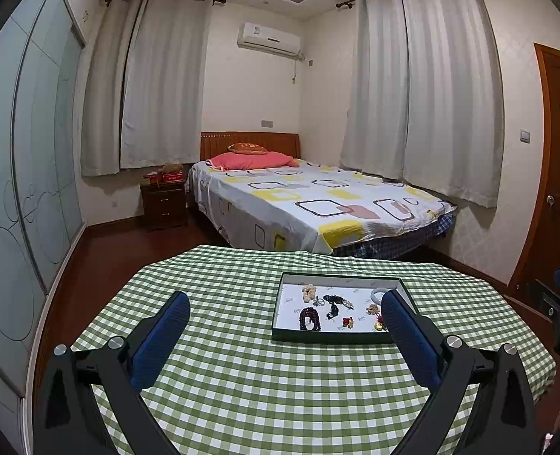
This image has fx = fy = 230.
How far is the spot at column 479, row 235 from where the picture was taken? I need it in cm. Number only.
133.5
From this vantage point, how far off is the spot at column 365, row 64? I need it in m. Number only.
1.844
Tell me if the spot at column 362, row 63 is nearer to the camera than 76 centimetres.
nope
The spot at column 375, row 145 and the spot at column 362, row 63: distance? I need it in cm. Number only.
92.5
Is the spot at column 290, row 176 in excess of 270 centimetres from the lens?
nope
